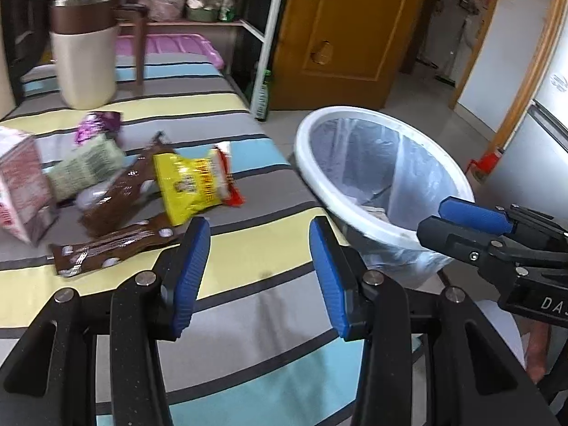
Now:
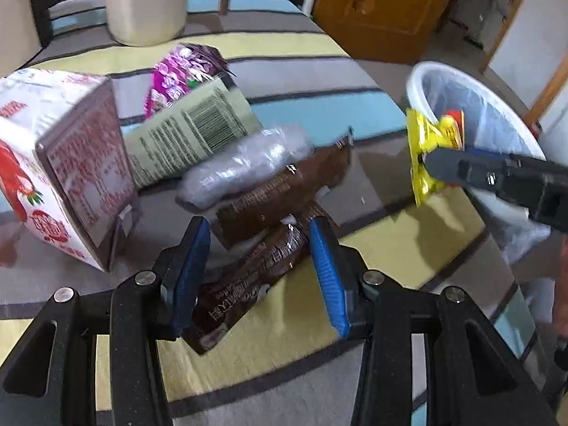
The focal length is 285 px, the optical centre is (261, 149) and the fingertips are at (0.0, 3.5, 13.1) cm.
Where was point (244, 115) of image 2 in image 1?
[115, 158]
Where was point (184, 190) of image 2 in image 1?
[77, 201]
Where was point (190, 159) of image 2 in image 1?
[85, 184]
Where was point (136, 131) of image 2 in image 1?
[57, 166]
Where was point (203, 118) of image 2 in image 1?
[90, 159]
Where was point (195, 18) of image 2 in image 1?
[123, 86]
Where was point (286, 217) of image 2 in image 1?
[133, 222]
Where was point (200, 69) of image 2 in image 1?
[95, 129]
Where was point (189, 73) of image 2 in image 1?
[92, 131]
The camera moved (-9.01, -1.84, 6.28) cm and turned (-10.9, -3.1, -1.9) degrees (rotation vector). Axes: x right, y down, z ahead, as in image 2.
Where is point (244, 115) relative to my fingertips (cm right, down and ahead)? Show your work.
Same point in image 1: (115, 158)
Lens distortion: too large to triangulate
Depth ≈ 13.1 cm
Right of the camera = (x - centre x) · depth / focal length = (244 - 261) · 13.1 / 285 = -0.8 cm
Down from the camera = (y - centre y) · depth / focal length = (115 - 149) · 13.1 / 285 = -1.6 cm
From the fingertips = (right, down, depth) - fingertips = (-0.8, -1.6, 13.1) - (0.0, 3.5, 13.1) = (-0.8, -5.1, 0.0) cm
If I closed now, would that point be between the fingertips? no
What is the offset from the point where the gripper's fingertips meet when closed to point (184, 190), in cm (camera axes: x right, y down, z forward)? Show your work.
Same point in image 1: (77, 201)
Lens distortion: too large to triangulate
Depth ≈ 12.1 cm
Right of the camera = (x - centre x) · depth / focal length = (184 - 261) · 12.1 / 285 = -3.3 cm
Down from the camera = (y - centre y) · depth / focal length = (190 - 149) · 12.1 / 285 = 1.7 cm
From the fingertips = (right, down, depth) - fingertips = (-3.3, 1.7, 12.1) - (0.0, 3.5, 13.1) = (-3.3, -1.8, -1.0) cm
If I closed now, would that point be between the fingertips? no
